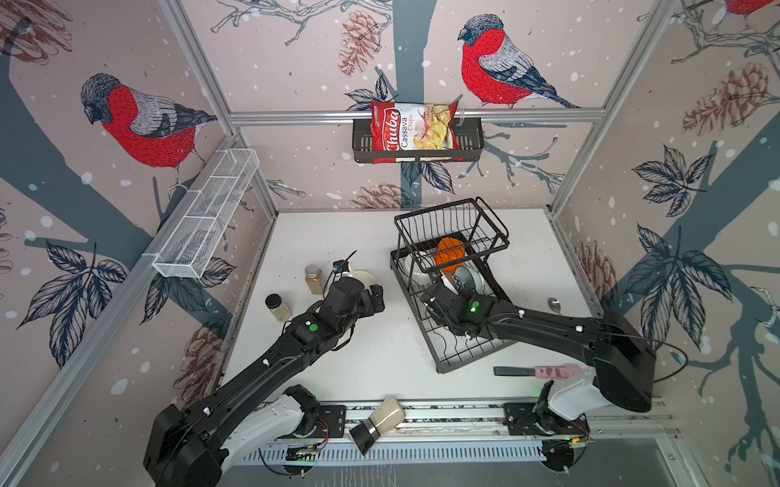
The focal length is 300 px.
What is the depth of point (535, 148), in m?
1.069
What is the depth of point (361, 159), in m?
0.939
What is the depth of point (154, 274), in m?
0.638
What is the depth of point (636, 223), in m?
0.835
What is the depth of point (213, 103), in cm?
88.7
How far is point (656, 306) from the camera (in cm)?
78.3
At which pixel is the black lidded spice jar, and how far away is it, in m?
(273, 300), 0.865 m
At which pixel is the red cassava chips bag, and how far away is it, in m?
(394, 125), 0.878 m
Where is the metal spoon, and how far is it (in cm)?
(554, 304), 94.5 cm
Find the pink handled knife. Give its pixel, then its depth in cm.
(553, 371), 79.9 cm
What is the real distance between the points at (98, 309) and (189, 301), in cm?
23.8
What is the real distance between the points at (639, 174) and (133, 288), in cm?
124.6
